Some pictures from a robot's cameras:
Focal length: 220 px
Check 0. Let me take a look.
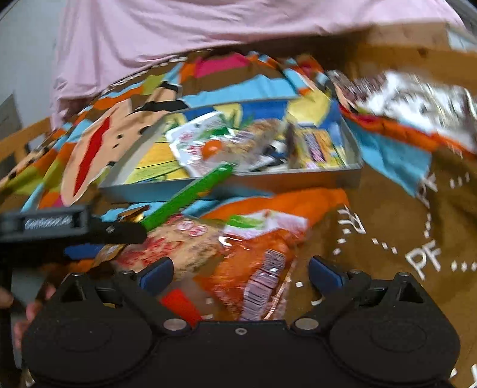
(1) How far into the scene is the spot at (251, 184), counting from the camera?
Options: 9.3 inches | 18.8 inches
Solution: 9.3 inches
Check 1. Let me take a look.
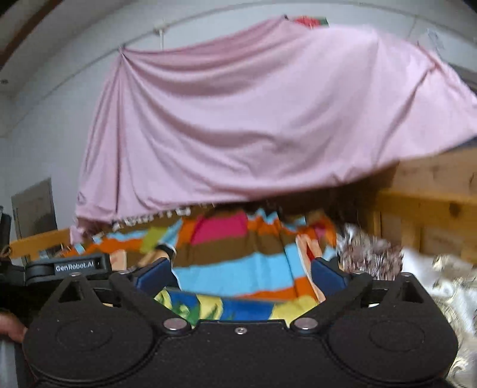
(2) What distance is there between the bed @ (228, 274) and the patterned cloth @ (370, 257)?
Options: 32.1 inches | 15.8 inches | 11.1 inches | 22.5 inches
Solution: 11.1 inches
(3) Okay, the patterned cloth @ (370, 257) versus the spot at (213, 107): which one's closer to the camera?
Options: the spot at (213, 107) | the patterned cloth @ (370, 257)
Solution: the patterned cloth @ (370, 257)
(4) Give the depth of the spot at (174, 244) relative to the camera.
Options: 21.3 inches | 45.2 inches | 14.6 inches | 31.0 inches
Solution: 21.3 inches
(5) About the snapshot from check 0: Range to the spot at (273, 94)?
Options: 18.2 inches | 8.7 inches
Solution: 18.2 inches
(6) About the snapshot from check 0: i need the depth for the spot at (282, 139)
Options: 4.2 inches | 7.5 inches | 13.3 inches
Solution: 13.3 inches
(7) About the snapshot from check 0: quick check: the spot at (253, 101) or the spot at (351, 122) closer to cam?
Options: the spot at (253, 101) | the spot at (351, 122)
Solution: the spot at (351, 122)
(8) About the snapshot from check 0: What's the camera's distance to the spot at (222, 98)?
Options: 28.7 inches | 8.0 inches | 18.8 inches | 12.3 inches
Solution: 18.8 inches
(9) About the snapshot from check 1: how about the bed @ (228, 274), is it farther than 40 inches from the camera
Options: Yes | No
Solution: No
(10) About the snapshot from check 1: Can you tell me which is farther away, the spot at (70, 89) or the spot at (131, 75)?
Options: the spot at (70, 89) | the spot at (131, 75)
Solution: the spot at (70, 89)
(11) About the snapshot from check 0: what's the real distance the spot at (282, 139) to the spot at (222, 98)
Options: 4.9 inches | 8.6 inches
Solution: 8.6 inches
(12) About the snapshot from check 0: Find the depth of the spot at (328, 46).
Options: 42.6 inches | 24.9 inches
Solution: 24.9 inches
